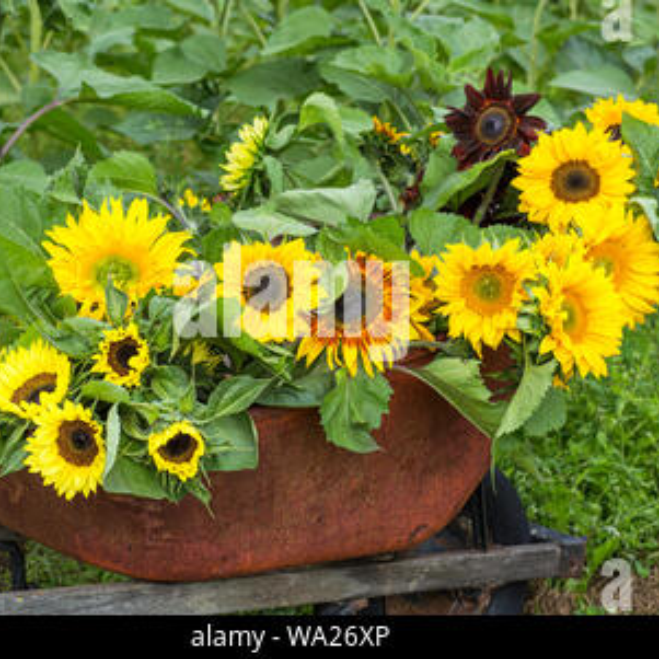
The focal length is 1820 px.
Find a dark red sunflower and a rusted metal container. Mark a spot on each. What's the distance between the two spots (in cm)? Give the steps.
Dark red sunflower: at (493, 121), depth ≈ 216.7 cm
Rusted metal container: at (257, 502), depth ≈ 203.5 cm
Difference across the image ≈ 52.1 cm
Depth difference = 216.7 − 203.5 = 13.2 cm
Distance = √(difference across the image² + depth difference²) = √(52.1² + 13.2²) = 53.7 cm
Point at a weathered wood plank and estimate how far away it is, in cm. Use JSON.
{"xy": [270, 583], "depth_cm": 213.5}
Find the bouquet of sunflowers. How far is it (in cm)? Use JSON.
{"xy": [303, 290], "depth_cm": 188.3}
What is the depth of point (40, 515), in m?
2.092
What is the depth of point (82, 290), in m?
1.969
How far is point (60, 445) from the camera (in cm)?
187.2
